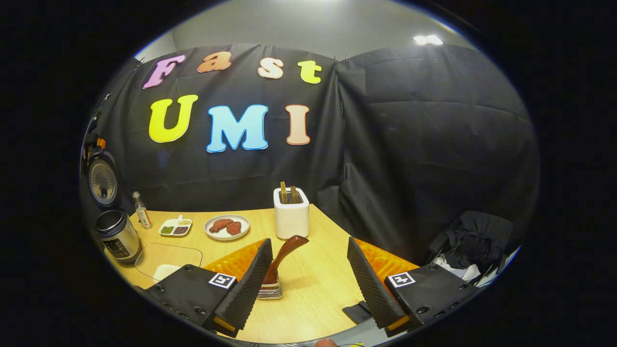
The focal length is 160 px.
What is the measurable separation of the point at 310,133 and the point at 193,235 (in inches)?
37.35

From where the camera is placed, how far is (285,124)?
0.93 m

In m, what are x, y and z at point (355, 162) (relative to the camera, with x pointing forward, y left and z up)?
(1.025, -0.309, 0.106)

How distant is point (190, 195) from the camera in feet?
2.32

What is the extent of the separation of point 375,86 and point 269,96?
69.5 centimetres

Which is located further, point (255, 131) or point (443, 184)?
point (255, 131)

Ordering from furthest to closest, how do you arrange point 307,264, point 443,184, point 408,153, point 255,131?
point 255,131
point 408,153
point 443,184
point 307,264

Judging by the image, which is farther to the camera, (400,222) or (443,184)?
(400,222)

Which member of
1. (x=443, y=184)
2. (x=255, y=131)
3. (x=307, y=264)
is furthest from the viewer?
(x=255, y=131)

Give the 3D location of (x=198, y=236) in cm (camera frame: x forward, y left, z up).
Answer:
(45.5, 43.9, -27.2)

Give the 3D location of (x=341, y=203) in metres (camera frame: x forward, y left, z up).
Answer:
(1.026, -0.216, -0.206)

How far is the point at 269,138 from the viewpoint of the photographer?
89.5 cm

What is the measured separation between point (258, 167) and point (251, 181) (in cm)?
10.3

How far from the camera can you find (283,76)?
0.87 metres

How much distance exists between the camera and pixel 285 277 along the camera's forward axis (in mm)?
328

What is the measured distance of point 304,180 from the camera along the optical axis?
1.06 metres

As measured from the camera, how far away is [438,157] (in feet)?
1.81

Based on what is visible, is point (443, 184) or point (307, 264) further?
point (443, 184)

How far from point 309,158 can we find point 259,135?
369mm

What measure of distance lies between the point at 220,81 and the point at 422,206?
1.43 meters

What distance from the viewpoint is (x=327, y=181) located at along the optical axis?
107.8 cm

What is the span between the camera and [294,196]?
0.53 meters

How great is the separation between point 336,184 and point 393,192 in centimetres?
41.3
